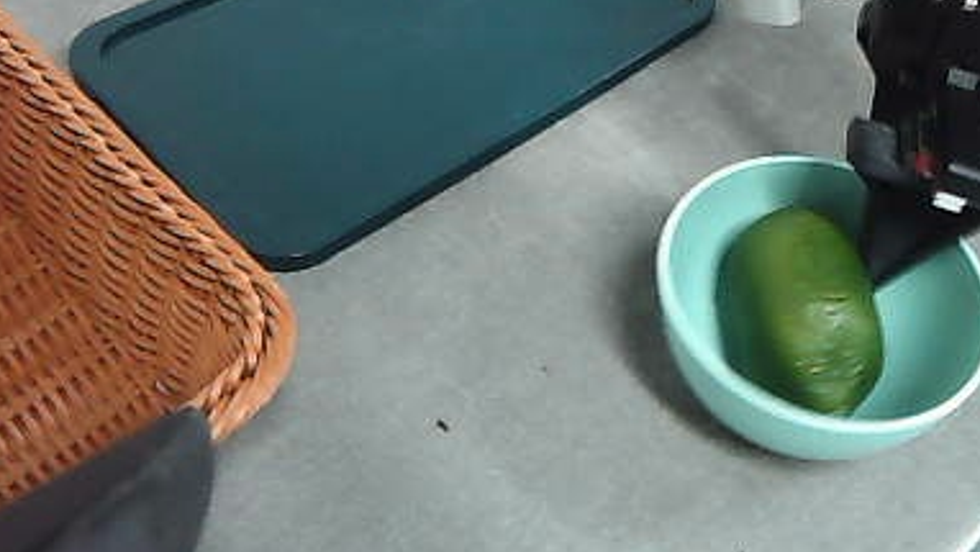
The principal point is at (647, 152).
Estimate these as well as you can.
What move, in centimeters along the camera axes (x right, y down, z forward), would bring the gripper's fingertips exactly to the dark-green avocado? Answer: (5.3, 2.5, 28.5)
